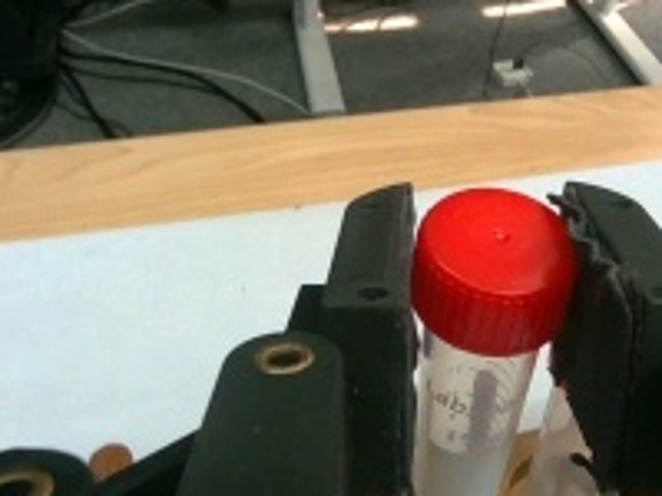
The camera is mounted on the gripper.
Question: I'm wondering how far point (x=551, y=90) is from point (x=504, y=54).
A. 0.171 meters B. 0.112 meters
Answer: A. 0.171 meters

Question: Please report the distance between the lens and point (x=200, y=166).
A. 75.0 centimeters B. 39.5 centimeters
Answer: B. 39.5 centimeters

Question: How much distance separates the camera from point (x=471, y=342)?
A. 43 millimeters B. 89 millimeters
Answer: B. 89 millimeters

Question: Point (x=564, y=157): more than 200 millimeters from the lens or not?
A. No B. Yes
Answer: B. Yes

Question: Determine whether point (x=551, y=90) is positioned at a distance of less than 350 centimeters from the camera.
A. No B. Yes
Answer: B. Yes

